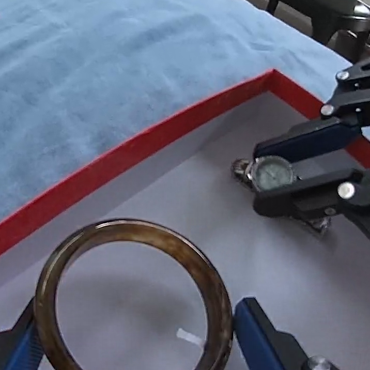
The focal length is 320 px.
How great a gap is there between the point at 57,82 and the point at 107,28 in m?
0.081

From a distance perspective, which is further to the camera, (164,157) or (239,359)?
(164,157)

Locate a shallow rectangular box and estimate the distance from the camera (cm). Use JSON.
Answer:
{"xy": [98, 165], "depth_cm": 11.9}

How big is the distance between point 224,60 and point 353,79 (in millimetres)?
112

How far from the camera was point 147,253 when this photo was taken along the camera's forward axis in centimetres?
13.7

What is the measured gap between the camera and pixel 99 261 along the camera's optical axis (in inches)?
5.14

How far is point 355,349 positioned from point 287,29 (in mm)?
337

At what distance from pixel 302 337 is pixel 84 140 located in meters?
0.151

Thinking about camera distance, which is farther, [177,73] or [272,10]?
[272,10]

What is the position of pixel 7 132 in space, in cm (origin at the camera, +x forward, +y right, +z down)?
(16.1, -10.1, -3.2)

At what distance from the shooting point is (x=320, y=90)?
0.238 m

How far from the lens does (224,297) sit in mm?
120

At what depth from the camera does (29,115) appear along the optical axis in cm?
17.1

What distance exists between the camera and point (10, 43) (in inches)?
8.53

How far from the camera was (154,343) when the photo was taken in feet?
0.382

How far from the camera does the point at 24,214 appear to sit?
103mm

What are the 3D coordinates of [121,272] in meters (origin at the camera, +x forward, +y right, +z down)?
(0.130, -0.027, 0.037)

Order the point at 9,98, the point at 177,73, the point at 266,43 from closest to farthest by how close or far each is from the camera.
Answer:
the point at 9,98
the point at 177,73
the point at 266,43
